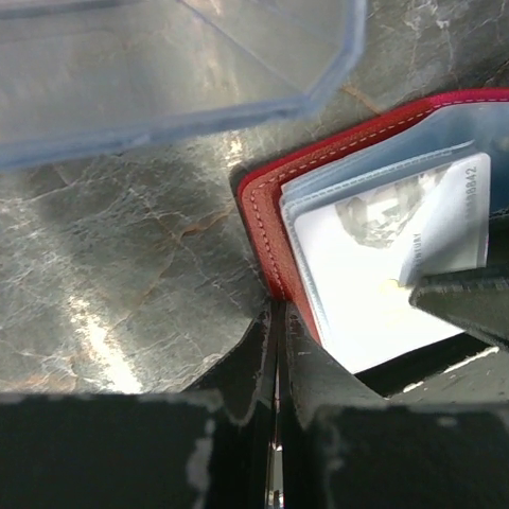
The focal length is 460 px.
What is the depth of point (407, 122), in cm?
12.4
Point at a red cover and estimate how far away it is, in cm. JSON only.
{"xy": [259, 191], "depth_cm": 12.0}
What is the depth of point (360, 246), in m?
0.136
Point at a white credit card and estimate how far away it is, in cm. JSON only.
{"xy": [400, 232], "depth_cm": 13.7}
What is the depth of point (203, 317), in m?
0.141
